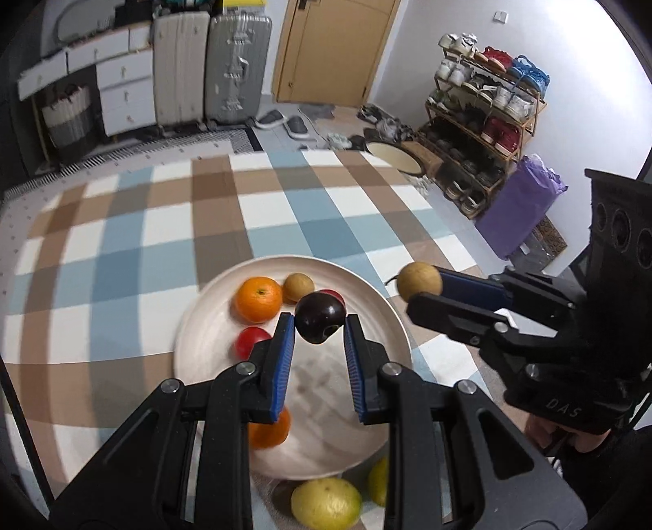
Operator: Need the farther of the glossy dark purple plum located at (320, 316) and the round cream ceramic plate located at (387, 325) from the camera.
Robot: The round cream ceramic plate, it's more distant.
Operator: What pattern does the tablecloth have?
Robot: Blue, brown and white checks
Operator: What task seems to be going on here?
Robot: Robotic grippers seem to be picking up fruit and moving it on or off a plate.
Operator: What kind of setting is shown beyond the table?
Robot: It is an indoor room with a wooden door, suitcases and a rack full of shoes.
